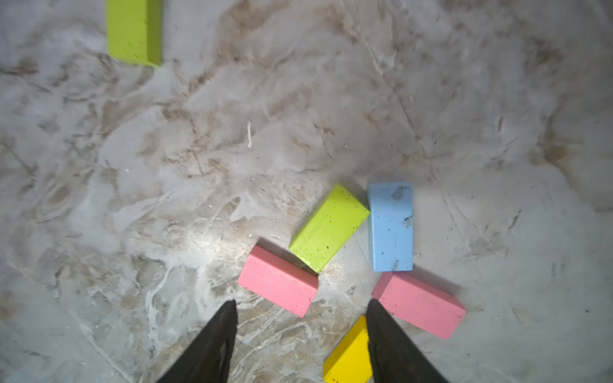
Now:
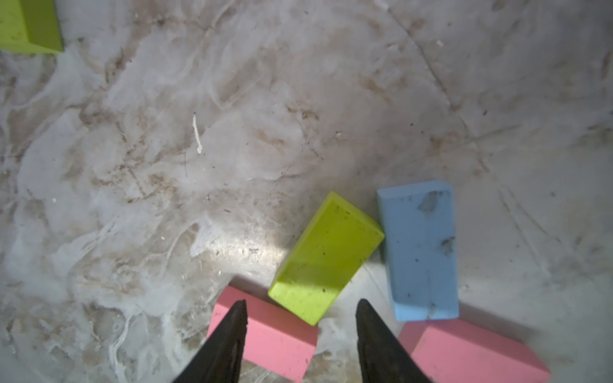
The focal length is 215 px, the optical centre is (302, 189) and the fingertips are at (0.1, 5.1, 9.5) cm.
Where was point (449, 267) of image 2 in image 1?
[408, 236]
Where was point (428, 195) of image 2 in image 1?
[398, 188]
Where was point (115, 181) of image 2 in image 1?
[180, 160]
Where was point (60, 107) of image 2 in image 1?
[148, 103]
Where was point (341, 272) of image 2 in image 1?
[340, 235]
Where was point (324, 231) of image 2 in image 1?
[332, 206]
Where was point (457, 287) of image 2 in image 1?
[413, 251]
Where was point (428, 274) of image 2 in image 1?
[395, 239]
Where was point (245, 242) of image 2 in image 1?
[273, 214]
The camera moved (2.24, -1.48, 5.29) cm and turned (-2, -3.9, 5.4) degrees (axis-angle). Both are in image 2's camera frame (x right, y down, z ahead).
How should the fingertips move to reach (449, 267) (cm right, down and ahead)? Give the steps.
Same point in image 1: (408, 236)
Lens distortion: small
Corrected for the turn = (408, 236) rotated by (2, 3.9, -5.4) degrees = (430, 219)
Disparity in y = 219 - 267 = -48 px
Pixels from centre = 219 - 189 = 30 px
Depth = (focal length * move down - pixels from centre * move ahead) / disparity = (215 * (-1.48) - 30 * 5.29) / (-48) = (-318.2 - 158.7) / (-48) = -476.9 / (-48) = 9.9 cm
Right of the camera ~ 6.8 cm
Down from the camera ~ 3.4 cm
From the fingertips = (right, down, depth) - fingertips = (6.8, 3.4, 9.9) - (0.1, 5.1, 9.5) = (6.7, -1.7, 0.4) cm
Between the fingers? no
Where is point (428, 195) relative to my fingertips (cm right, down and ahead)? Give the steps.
Same point in image 1: (398, 188)
Lens distortion: small
Corrected for the turn = (398, 188) rotated by (2, 3.9, -5.4) degrees = (415, 170)
Disparity in y = 170 - 195 = -25 px
Pixels from centre = 170 - 189 = -19 px
Depth = (focal length * move down - pixels from centre * move ahead) / disparity = (215 * (-1.48) - (-19) * 5.29) / (-25) = (-318.2 - (-100.51)) / (-25) = -217.69 / (-25) = 8.7 cm
Right of the camera = (x - centre x) * depth / focal length = (428 - 302) * 8.7 / 215 = 5.1 cm
Down from the camera = (y - centre y) * depth / focal length = (195 - 189) * 8.7 / 215 = 0.2 cm
From the fingertips = (right, down, depth) - fingertips = (5.1, 0.2, 8.7) - (0.1, 5.1, 9.5) = (5.0, -4.9, -0.8) cm
Between the fingers? no
